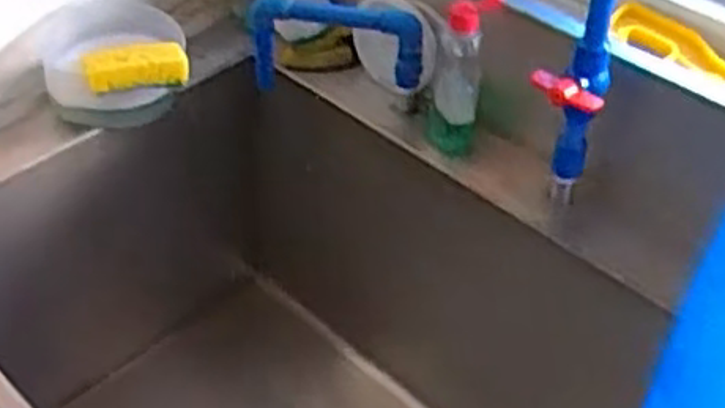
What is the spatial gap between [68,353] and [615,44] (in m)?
0.779

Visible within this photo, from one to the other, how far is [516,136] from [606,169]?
0.375 feet

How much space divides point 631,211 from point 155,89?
1.571 ft

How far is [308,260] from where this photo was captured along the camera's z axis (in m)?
1.234

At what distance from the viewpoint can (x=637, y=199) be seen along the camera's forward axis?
0.941m

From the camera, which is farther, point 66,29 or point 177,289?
point 177,289

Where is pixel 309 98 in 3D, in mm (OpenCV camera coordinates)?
(-59, -117, 1104)

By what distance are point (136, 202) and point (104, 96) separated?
257mm

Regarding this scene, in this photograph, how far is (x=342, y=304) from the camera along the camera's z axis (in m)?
1.242

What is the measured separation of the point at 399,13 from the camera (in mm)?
1002

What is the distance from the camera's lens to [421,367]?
1.226 metres

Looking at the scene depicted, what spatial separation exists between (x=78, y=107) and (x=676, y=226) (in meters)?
0.600

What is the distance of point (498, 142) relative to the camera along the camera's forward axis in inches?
40.63

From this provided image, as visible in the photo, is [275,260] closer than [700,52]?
No

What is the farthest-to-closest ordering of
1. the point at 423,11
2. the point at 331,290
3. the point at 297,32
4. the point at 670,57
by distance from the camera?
the point at 331,290, the point at 297,32, the point at 423,11, the point at 670,57

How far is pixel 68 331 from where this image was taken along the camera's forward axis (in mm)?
1266

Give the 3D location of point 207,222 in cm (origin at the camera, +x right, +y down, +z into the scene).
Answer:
(-19.7, 2.4, 125.2)

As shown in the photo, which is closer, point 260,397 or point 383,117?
point 383,117

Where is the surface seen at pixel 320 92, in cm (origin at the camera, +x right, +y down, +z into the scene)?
(-4.7, -12.5, 110.9)

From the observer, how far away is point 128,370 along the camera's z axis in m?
1.266

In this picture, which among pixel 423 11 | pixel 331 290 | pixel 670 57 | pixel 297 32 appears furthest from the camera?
pixel 331 290

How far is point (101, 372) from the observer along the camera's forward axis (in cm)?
127.5

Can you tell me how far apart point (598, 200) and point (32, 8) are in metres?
0.704
